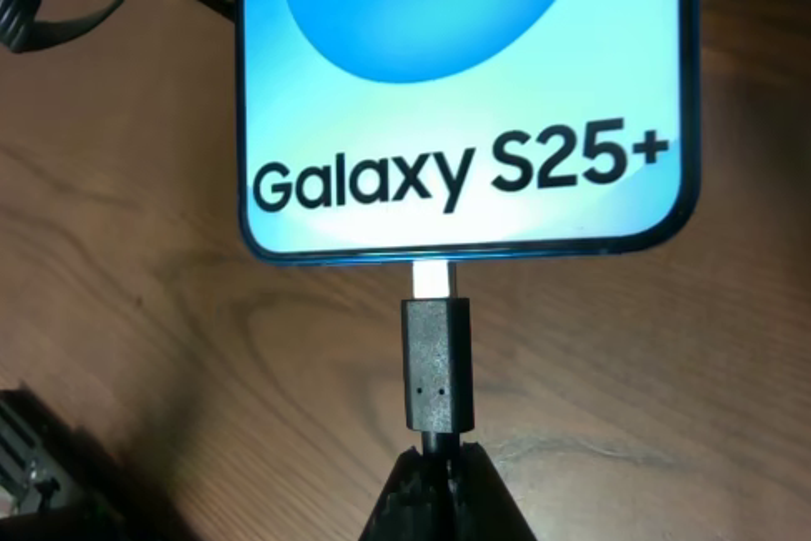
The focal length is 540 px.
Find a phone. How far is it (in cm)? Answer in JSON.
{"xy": [468, 127], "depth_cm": 7.7}
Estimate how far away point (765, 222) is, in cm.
24.0
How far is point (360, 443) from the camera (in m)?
0.318
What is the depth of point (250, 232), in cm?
8.8
